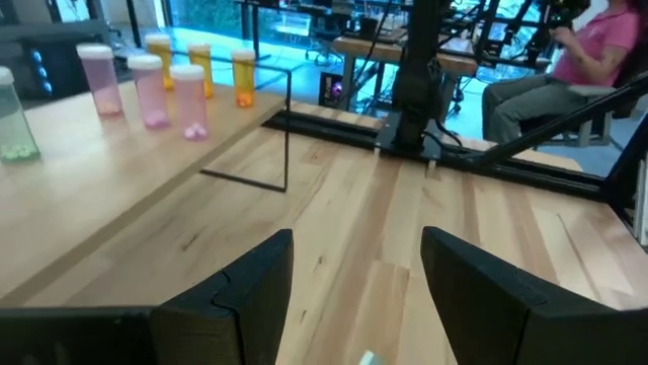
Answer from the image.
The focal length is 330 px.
<question>In the camera's picture, would you move the gripper up or down to point at the white cap seen at (189, 72)?</question>
<answer>up</answer>
<question>Sideways adjustment for the white cap seen at (189, 72) in cm?</question>
<answer>left: 12.3</answer>
<question>Where is the teal-green medicine bottle left-right relative to the gripper fingers, and how far in cm?</question>
<answer>left: 23.4</answer>
<question>How far forward is the teal-green medicine bottle, measured from the fingertips along where the gripper points in cm?</question>
<answer>13.2</answer>
<question>Can you tell how far the white cap seen at (189, 72) is from the camera in cm?</question>
<answer>26.5</answer>
